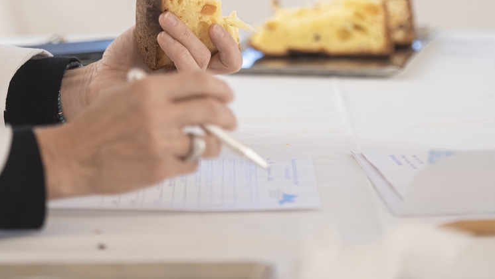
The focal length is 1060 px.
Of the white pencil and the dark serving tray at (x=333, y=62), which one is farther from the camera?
The dark serving tray
